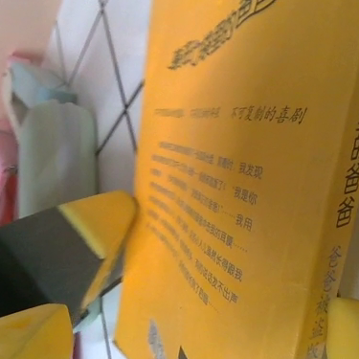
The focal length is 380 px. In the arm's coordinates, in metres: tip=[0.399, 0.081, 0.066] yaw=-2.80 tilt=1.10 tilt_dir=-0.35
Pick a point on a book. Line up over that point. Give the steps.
Book: at (245, 208)
Spot straight below the gripper: (267, 309)
Gap right in the picture ≈ -0.012 m
Gap up in the picture ≈ 0.029 m
Picture right, in the arm's axes = (cos(yaw), sin(yaw)) = (cos(-2.80), sin(-2.80)) = (-0.942, -0.335)
Picture up, in the arm's axes = (-sin(yaw), cos(yaw)) = (0.335, -0.942)
Move = gap right * picture right + gap up * picture up = -0.012 * (-0.942, -0.335) + 0.029 * (0.335, -0.942) = (0.021, -0.023) m
Goal = tip + move = (0.399, 0.081) + (0.021, -0.023) = (0.420, 0.058) m
Distance to move = sqrt(0.021^2 + (-0.023)^2) = 0.031 m
Lined up before moving (within 0.02 m)? 0.031 >= 0.02, so no
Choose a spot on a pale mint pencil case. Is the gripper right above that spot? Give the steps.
Pale mint pencil case: at (58, 159)
Spot straight below the gripper: (267, 309)
Gap right in the picture ≈ -0.184 m
Gap up in the picture ≈ 0.075 m
Picture right, in the arm's axes = (cos(yaw), sin(yaw)) = (cos(-2.80), sin(-2.80)) = (-0.942, -0.335)
Picture up, in the arm's axes = (-sin(yaw), cos(yaw)) = (0.335, -0.942)
Move = gap right * picture right + gap up * picture up = -0.184 * (-0.942, -0.335) + 0.075 * (0.335, -0.942) = (0.198, -0.009) m
Goal = tip + move = (0.399, 0.081) + (0.198, -0.009) = (0.597, 0.072) m
Distance to move = sqrt(0.198^2 + (-0.009)^2) = 0.198 m
Lined up (within 0.02 m)? 0.198 >= 0.02, so no
